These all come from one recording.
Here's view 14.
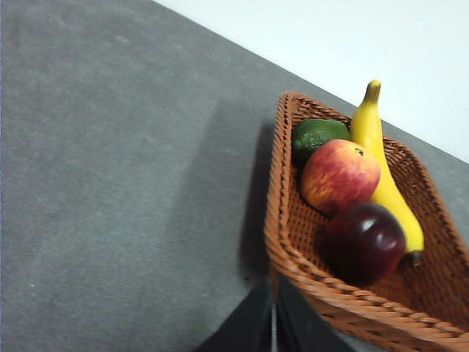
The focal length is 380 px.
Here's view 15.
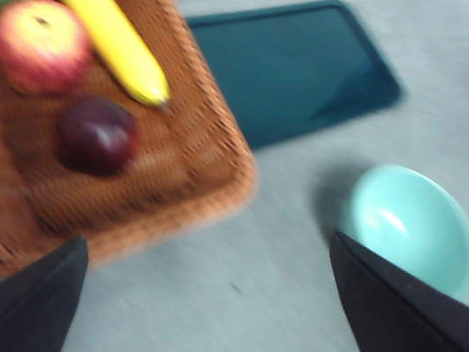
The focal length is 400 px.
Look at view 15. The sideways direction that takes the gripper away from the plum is right.
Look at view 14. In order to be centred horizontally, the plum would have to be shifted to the left.
